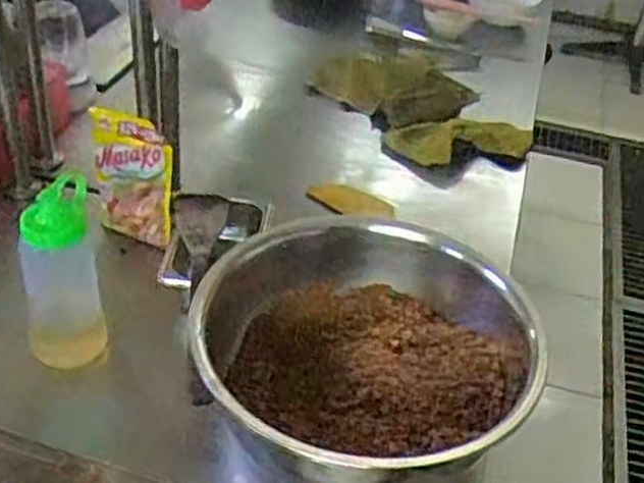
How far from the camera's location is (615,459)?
6.589 ft

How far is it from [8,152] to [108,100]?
0.344 m

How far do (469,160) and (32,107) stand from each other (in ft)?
2.200

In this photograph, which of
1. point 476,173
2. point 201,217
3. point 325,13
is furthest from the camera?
point 325,13

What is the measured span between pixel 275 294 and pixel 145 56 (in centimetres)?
34.0

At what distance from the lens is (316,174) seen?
138.1 cm

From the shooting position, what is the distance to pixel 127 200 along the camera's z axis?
3.468ft

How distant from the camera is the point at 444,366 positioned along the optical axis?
0.829 meters

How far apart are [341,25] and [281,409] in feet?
5.083

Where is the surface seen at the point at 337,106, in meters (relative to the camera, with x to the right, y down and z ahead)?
(0.029, -0.244, 1.447)

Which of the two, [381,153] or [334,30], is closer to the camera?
[381,153]

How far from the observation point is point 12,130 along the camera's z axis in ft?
3.743

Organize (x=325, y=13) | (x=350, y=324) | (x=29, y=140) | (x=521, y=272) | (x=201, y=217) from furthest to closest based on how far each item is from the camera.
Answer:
(x=521, y=272) > (x=325, y=13) > (x=29, y=140) > (x=201, y=217) > (x=350, y=324)

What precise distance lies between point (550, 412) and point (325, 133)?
106.3 cm

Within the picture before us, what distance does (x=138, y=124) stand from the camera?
1024mm

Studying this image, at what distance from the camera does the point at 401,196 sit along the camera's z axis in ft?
4.330

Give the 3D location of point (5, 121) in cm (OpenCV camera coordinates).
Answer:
(-43.9, -16.6, 113.3)

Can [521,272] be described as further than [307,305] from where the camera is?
Yes

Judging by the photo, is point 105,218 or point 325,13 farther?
point 325,13

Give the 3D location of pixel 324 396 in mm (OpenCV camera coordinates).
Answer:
(3, 152, 782)

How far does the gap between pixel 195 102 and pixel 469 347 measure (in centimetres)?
92.3

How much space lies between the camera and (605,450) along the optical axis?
1.981 m

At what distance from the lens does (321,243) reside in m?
0.895
